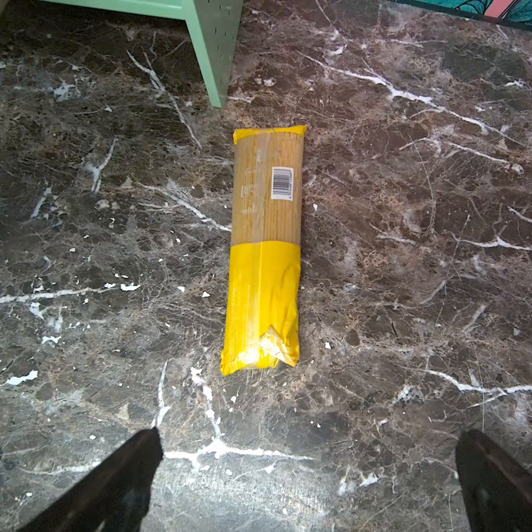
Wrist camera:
gripper advance needed to reach the yellow-ended pack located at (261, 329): 7 in.
